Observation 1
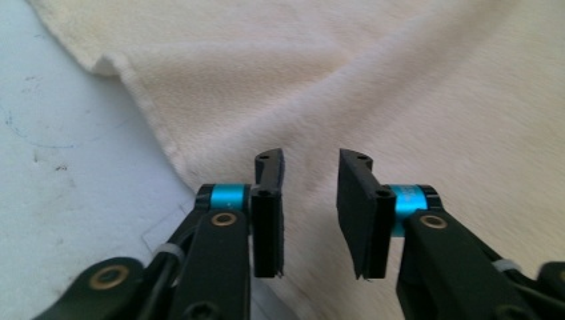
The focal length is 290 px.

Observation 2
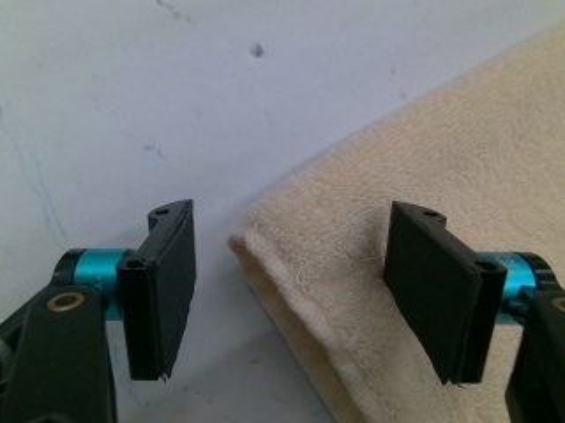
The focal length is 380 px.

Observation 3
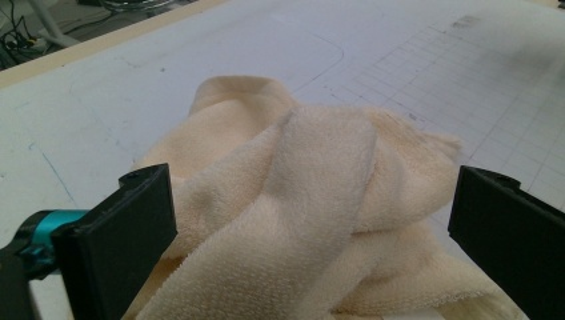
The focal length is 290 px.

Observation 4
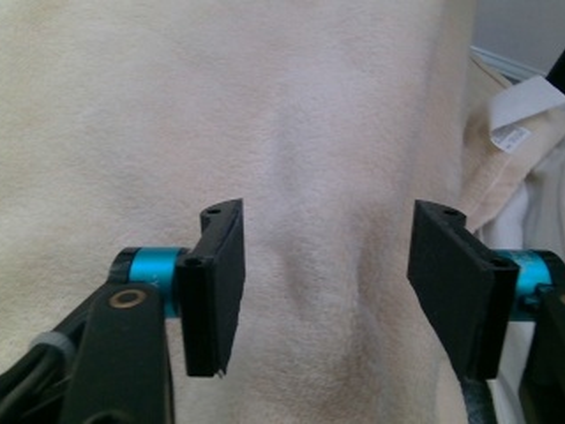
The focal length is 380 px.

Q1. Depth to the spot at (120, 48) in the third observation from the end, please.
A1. Around 5.3 inches

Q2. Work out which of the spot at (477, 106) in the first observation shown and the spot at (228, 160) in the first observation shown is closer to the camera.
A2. The spot at (228, 160) in the first observation shown

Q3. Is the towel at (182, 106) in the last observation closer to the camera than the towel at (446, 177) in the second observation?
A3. No

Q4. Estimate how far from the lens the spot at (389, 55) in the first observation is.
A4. Around 6.1 inches

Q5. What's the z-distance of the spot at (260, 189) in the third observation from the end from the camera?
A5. Around 4.8 inches

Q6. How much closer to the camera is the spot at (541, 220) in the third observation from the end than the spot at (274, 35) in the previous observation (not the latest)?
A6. 11.3 inches

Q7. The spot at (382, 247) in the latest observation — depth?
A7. Around 5.9 inches

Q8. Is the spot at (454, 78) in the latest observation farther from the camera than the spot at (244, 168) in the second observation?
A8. Yes

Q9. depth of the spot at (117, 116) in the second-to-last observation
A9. Around 11.3 inches

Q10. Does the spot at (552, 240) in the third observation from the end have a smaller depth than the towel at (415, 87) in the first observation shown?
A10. Yes

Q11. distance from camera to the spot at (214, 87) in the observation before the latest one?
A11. Around 10.4 inches

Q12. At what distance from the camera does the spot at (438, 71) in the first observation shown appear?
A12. Around 6.5 inches

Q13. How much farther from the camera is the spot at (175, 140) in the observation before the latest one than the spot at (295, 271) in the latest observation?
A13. 3.4 inches

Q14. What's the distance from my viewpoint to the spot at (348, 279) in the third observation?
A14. Around 5.3 inches

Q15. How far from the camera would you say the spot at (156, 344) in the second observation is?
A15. Around 2.6 inches

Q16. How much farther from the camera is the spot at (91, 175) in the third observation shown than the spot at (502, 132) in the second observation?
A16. 3.8 inches

